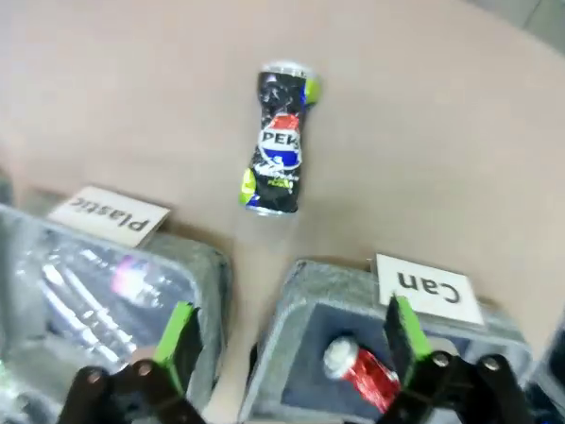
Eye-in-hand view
Prompt: Tell me how far into the scene the dark can located at column 278, row 141 sits, measured from the camera.
A) 19.4 cm B) 27.9 cm
Response: B

Prompt: Tell me how far into the scene point column 121, row 32 sits, measured from the camera.
A) 31.5 cm B) 15.6 cm
Response: A

Prompt: Tell me how far into the scene the table located at column 435, row 126 sits, measured from the camera.
A) 30.6 cm B) 52.2 cm
Response: A

Prompt: Tell me how far into the scene point column 423, row 345 sits, measured from the camera.
A) 106.9 cm B) 49.2 cm C) 10.4 cm D) 22.7 cm
Response: C

